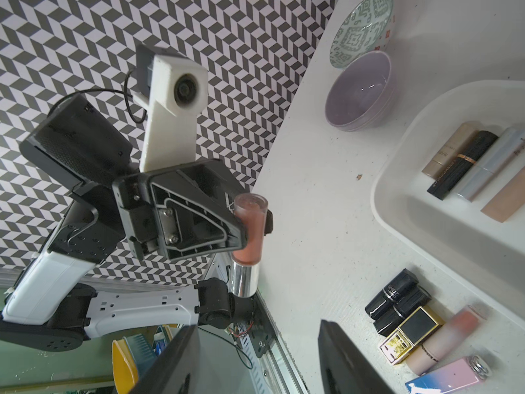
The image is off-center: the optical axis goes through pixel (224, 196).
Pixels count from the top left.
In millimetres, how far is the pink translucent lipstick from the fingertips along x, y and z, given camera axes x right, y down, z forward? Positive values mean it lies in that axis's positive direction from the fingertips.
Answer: 0, -34, 49
